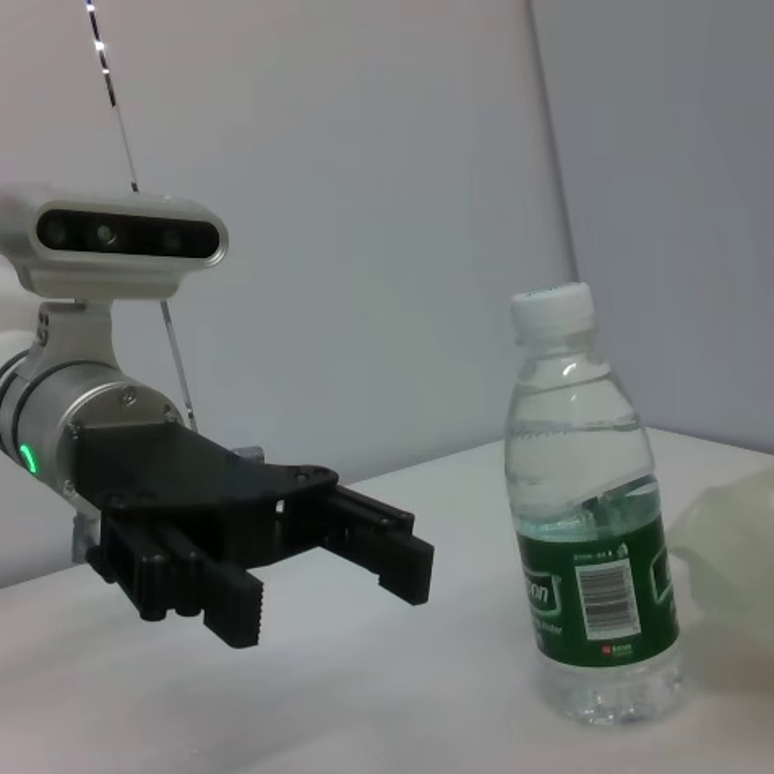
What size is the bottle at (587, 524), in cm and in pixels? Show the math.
True size ≈ 17.6 cm
Edges: (551, 289), (619, 723)
Size in pixels = √((619 - 551)² + (723 - 289)²) = 439 px
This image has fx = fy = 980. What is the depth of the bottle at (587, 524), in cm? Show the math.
Depth = focal length · true size / size in pixels = 980 · 17.6 / 439 = 39.3 cm
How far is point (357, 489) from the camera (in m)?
0.817
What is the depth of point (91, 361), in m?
0.418
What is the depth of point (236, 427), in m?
0.824
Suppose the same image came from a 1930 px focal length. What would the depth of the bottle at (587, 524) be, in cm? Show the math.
Depth = focal length · true size / size in pixels = 1930 · 17.6 / 439 = 77.4 cm
